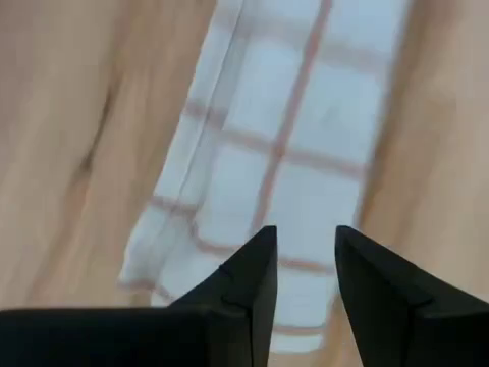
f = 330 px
Measured left/right from the fingertips, the checkered cloth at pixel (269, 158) sits 1.8 cm left.
Only counting the approach direction, the checkered cloth is forward of the fingertip plane by 11.8 cm.
